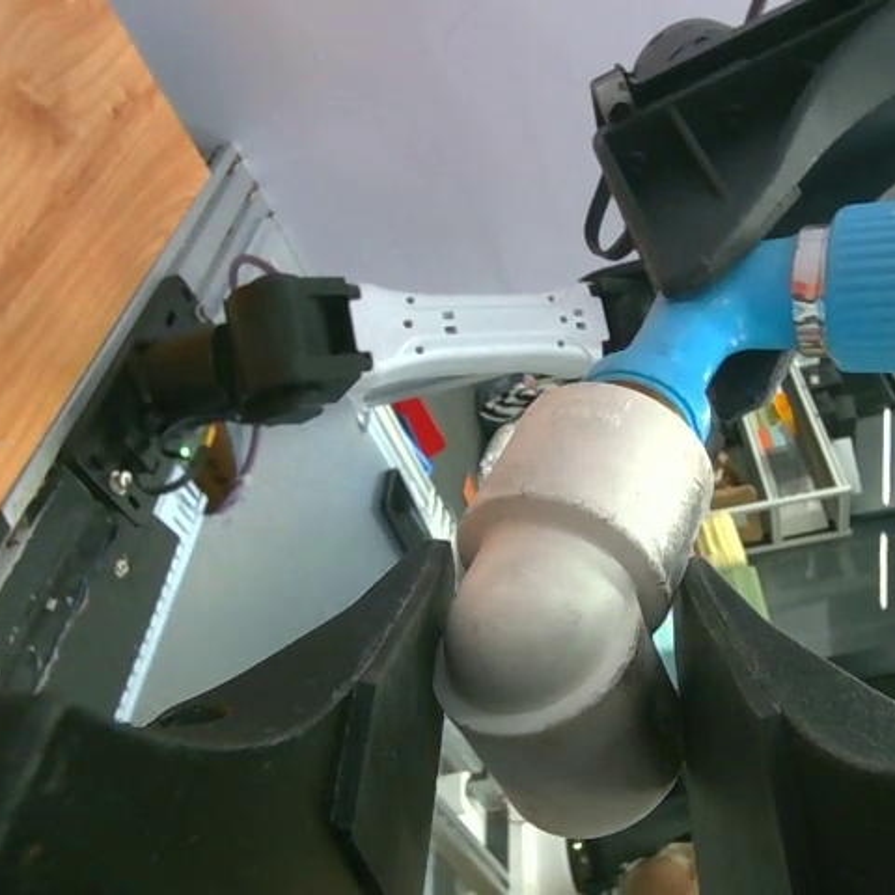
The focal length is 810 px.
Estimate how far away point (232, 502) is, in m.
0.606
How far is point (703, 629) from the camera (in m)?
0.103
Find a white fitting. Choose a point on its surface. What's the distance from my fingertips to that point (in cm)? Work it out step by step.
Where the fingertips would meet: at (562, 556), depth ≈ 14.9 cm
White fitting: at (582, 521), depth ≈ 12.5 cm
Forward = object depth - fingertip depth = 12.5 - 14.9 = -2.4 cm
Right of the fingertips ≈ 0.3 cm
Down from the fingertips ≈ -0.8 cm
Distance = sqrt(forward^2 + right^2 + down^2) = sqrt((-2.4)^2 + 0.3^2 + (-0.8)^2) = 2.5 cm
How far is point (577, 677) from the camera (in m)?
0.115
